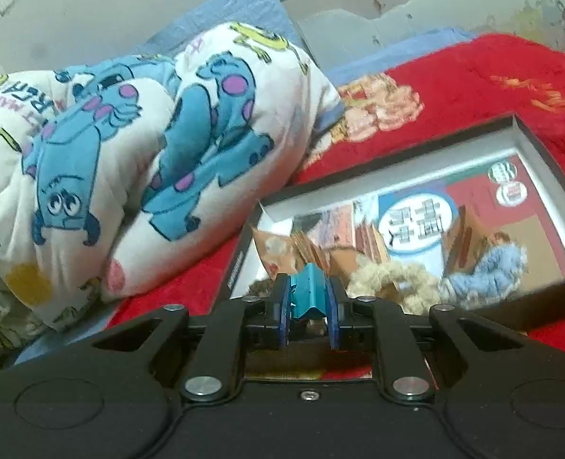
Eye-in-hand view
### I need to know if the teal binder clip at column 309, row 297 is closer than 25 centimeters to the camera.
Yes

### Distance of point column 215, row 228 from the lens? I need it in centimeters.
Around 45.5 centimeters

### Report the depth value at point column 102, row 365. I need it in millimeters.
Around 61 millimeters

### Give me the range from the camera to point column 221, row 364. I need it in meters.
Around 0.067 meters

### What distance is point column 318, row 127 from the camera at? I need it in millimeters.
Around 574 millimeters

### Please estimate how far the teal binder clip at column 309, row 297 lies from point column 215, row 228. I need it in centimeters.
Around 34.5 centimeters

